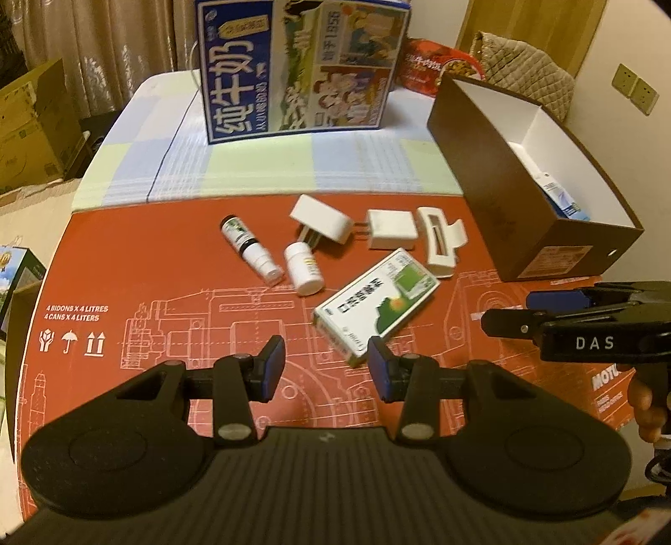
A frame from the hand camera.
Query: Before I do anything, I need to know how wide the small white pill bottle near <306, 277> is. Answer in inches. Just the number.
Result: 1.1
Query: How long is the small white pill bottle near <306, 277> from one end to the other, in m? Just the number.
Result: 0.053
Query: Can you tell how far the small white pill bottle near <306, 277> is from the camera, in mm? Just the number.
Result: 281
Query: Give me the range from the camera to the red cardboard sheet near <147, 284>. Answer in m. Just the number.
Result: 0.284
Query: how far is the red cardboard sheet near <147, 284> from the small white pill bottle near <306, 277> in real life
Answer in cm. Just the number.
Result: 16.5
